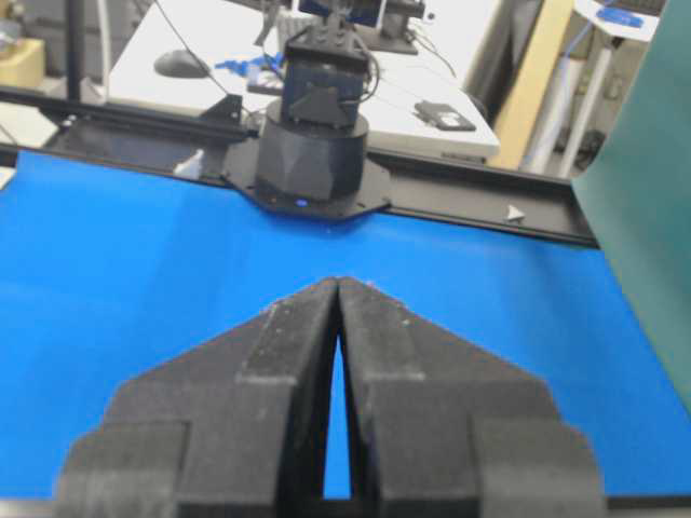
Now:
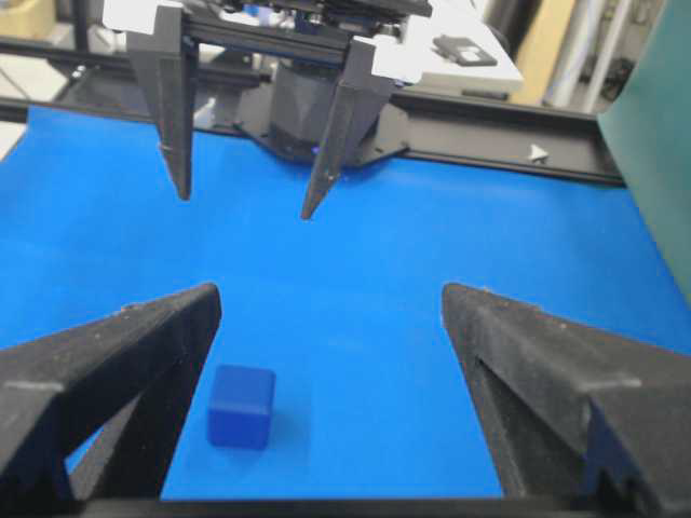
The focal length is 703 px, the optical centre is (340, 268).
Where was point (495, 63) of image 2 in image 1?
[473, 128]
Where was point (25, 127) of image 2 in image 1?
[14, 171]
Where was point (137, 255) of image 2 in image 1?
[121, 297]
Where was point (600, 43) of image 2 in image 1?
[574, 116]
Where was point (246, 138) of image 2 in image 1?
[232, 189]
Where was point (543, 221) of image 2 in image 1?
[520, 278]
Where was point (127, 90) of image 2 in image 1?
[118, 139]
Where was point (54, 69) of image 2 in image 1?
[45, 117]
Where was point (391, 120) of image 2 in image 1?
[374, 177]
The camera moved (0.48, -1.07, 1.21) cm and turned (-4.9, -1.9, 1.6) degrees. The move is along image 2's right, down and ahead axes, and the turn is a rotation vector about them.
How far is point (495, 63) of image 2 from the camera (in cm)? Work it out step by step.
Same point in image 1: (473, 128)
Lens distortion: small
With the camera's turn undone = (473, 128) rotated by (4.9, 1.9, -1.6) degrees = (496, 59)
Disparity in y = 59 - 63 = -4 px, too small to triangulate
Estimated depth ~ 121.1 cm
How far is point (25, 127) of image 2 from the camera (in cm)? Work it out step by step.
Same point in image 1: (14, 171)
Lens distortion: small
With the camera's turn undone = (14, 171) rotated by (4.9, 1.9, -1.6) degrees = (34, 120)
Disparity in x = 34 - 25 = 9 px, too small to triangulate
Estimated depth ~ 73.2 cm
